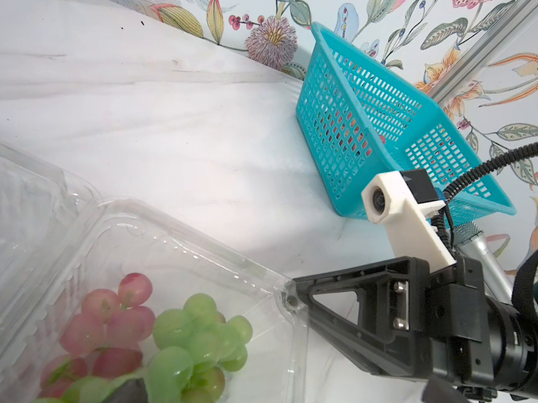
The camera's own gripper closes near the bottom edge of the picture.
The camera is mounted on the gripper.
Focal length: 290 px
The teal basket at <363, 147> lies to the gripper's right.
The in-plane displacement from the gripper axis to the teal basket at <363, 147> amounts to 3.2 inches to the right and 1.1 inches up.
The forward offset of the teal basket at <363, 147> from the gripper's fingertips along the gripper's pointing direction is 9.8 inches.
